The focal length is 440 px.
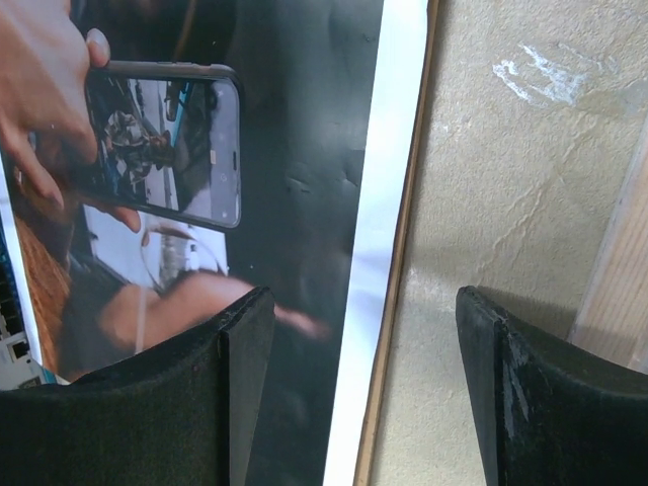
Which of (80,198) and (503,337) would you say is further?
(80,198)

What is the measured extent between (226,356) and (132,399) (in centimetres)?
3.7

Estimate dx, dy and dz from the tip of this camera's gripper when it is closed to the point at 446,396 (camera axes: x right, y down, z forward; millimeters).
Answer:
(32, 41, 14)

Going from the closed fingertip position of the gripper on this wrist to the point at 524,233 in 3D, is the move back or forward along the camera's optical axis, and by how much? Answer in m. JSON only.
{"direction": "back", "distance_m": 0.020}

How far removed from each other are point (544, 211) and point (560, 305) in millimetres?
30

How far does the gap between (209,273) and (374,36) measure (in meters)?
0.134

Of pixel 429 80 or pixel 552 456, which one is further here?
pixel 429 80

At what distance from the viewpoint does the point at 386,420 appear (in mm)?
184

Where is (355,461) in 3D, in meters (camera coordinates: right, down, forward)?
(0.015, 0.100, 0.199)

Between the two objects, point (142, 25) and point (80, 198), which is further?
point (80, 198)

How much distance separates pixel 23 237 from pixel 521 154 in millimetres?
334

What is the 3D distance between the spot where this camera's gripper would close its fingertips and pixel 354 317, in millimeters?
28

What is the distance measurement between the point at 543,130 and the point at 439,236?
0.046 m

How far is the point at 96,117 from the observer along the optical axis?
237 mm

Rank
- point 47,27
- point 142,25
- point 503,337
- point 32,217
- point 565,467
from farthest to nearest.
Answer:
point 32,217, point 47,27, point 142,25, point 503,337, point 565,467

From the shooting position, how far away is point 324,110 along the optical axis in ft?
0.510

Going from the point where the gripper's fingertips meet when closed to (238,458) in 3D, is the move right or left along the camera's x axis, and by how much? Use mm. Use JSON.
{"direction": "left", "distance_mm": 35}

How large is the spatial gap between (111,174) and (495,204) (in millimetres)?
200

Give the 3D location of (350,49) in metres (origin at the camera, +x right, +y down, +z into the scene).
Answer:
(0.009, -0.063, 0.143)

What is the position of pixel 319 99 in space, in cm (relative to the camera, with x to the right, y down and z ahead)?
(-0.1, -5.0, 15.5)

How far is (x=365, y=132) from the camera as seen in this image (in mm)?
149

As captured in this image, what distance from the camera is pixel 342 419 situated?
0.195 metres

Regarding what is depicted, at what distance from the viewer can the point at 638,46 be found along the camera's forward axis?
0.100 metres

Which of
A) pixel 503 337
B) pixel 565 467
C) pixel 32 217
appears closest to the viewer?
pixel 565 467

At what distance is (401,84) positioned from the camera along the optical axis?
0.136 m

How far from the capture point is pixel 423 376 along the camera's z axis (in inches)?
6.51

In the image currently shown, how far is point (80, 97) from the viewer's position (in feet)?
0.789
